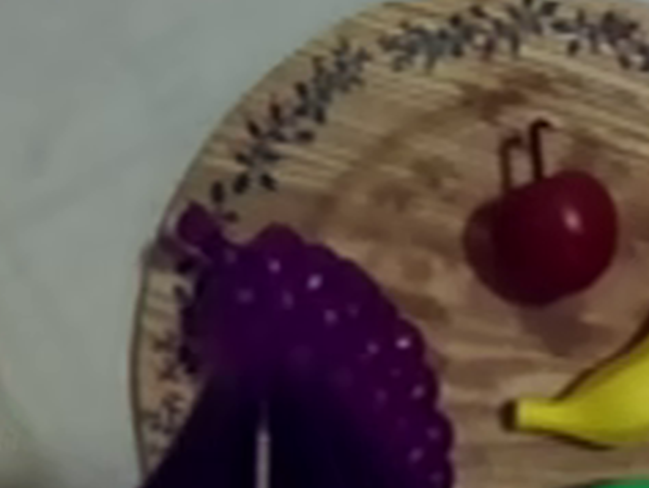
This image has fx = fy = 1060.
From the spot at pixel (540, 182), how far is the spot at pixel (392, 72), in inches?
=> around 3.3 inches
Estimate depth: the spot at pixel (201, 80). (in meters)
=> around 0.448 meters
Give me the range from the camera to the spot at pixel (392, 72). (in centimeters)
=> around 44.4 centimeters
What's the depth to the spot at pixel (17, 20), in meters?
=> around 0.449 meters
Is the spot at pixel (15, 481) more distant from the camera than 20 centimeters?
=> yes
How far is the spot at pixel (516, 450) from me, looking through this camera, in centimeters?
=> around 41.6 centimeters
